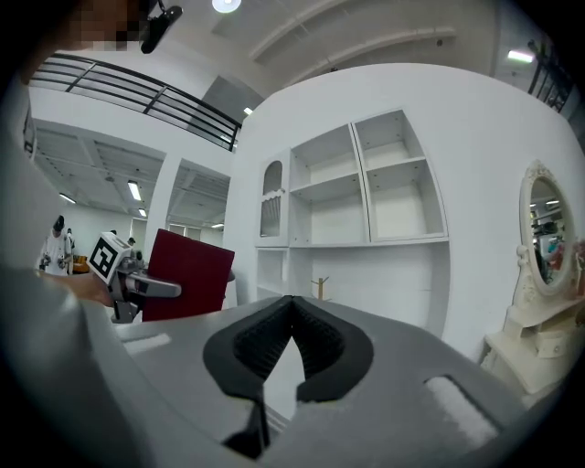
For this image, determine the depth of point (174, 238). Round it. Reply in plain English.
Roughly 0.21 m from the viewpoint.

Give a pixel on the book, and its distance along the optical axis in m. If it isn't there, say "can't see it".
(188, 275), 0.21 m

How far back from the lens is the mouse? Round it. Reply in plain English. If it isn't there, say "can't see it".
can't see it

